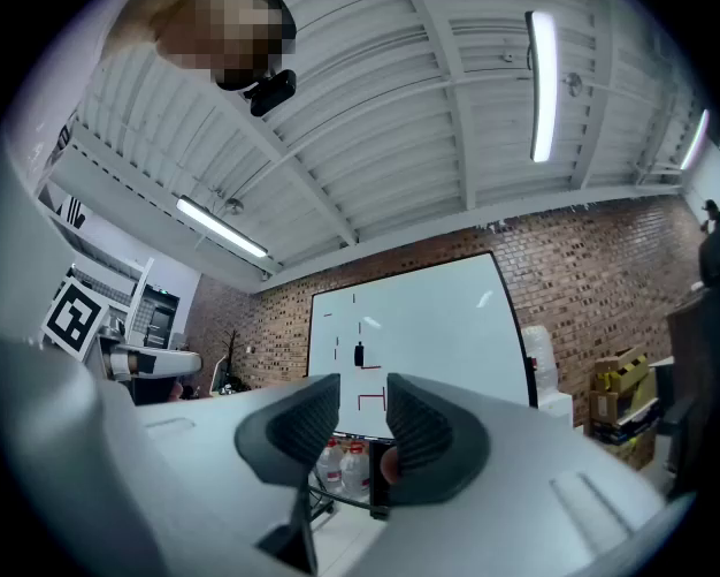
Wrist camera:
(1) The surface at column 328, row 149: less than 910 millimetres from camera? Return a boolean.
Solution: false
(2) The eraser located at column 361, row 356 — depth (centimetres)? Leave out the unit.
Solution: 92.2
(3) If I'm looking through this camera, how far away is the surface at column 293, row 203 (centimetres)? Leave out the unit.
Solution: 185.9
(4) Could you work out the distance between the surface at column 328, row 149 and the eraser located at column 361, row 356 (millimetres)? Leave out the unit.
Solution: 1754
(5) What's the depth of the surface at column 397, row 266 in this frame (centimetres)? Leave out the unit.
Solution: 188.5
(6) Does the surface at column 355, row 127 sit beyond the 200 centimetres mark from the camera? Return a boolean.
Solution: false
